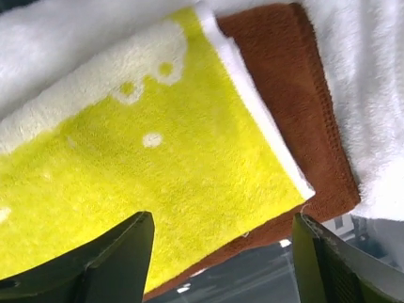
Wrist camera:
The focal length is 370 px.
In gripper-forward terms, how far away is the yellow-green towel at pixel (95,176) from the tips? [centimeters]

3.3 cm or so.

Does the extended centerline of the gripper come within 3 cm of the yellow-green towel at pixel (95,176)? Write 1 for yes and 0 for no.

0

